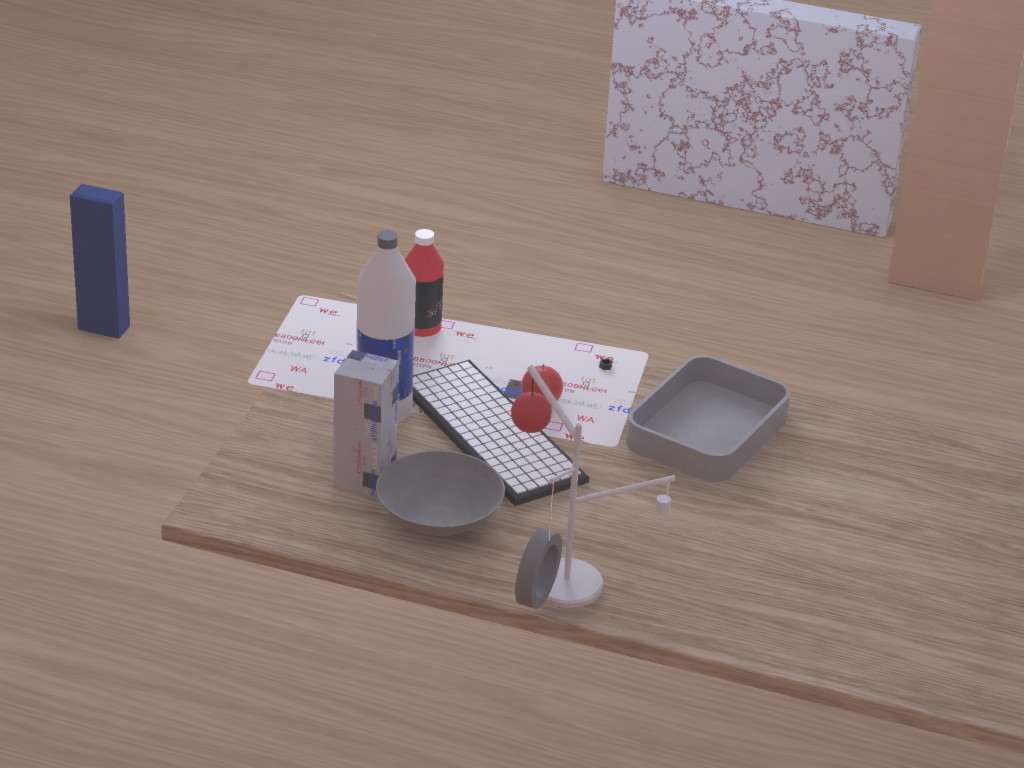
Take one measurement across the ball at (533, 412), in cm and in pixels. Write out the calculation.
Actual span: about 5.5 cm
Edges: (511, 412), (551, 412)
Span in pixels = 551 - 511 = 40 px
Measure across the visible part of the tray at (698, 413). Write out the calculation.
Actual span: about 19.6 cm
Edges: (649, 394), (766, 440)
Span in pixels = sqrt((766 - 649)^2 + (440 - 394)^2) = 126 px
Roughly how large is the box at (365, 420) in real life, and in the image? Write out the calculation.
Actual span: about 21.4 cm
Edges: (363, 493), (367, 353)
Span in pixels = sqrt((367 - 363)^2 + (493 - 353)^2) = 140 px
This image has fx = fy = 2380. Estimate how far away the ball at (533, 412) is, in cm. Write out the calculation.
Depth = focal length * actual span / span in pixels = 2380 * 5.5 / 40 = 327.2 cm
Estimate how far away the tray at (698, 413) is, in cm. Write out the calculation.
Depth = focal length * actual span / span in pixels = 2380 * 19.6 / 126 = 370.2 cm
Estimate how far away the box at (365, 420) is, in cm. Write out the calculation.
Depth = focal length * actual span / span in pixels = 2380 * 21.4 / 140 = 363.8 cm
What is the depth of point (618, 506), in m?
3.524
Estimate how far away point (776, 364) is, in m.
5.249
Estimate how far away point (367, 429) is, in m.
3.453
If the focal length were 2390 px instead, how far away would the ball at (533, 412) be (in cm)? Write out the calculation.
Depth = focal length * actual span / span in pixels = 2390 * 5.5 / 40 = 328.6 cm
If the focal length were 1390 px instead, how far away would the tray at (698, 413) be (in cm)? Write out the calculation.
Depth = focal length * actual span / span in pixels = 1390 * 19.6 / 126 = 216.2 cm
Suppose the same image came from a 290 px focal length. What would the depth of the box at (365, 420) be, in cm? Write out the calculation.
Depth = focal length * actual span / span in pixels = 290 * 21.4 / 140 = 44.3 cm
